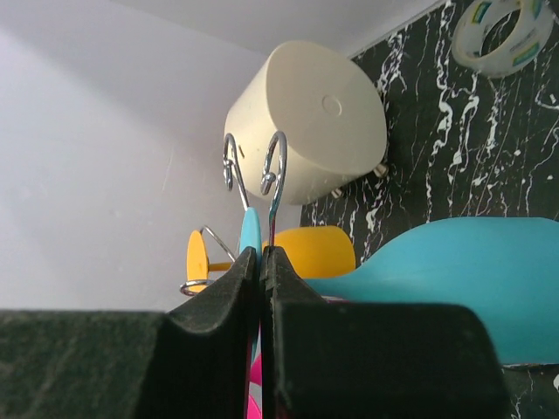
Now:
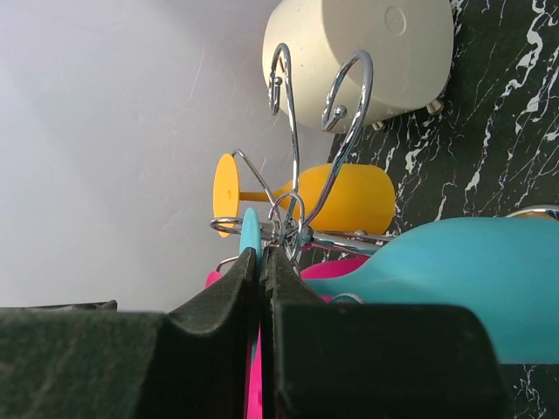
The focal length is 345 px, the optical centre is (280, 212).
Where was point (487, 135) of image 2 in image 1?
[428, 188]
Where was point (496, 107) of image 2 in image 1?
[430, 164]
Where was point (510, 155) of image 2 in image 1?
[450, 202]
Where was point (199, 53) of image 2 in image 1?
[169, 150]
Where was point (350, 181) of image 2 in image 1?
[310, 241]
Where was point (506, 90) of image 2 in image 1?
[434, 149]
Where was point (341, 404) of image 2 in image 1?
on the gripper
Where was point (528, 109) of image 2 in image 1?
[455, 162]
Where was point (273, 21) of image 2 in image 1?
[231, 117]
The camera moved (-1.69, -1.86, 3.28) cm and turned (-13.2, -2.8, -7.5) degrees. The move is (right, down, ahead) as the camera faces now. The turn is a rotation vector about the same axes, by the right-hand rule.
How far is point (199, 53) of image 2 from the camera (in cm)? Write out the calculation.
Same point in image 1: (169, 150)
Lens distortion: small
With the camera's turn undone = (169, 150) rotated by (13.2, 2.8, 7.5) degrees = (195, 50)
Parallax in x = 195 - 199 = -4 px, too small to triangulate
Depth by eye ≈ 66.6 cm
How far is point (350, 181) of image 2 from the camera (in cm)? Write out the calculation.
Same point in image 1: (310, 241)
Lens distortion: small
With the camera's turn undone = (310, 241) rotated by (13.2, 2.8, 7.5) degrees = (328, 166)
Parallax in x = 328 - 350 = -22 px
Pixels from centre = 328 - 280 = 48 px
Depth = (focal length * move right - pixels from centre * move ahead) / parallax = (345 * (-1.69) - 48 * 3.28) / (-22) = (-583.05 - 157.44) / (-22) = -740.49 / (-22) = 33.7 cm
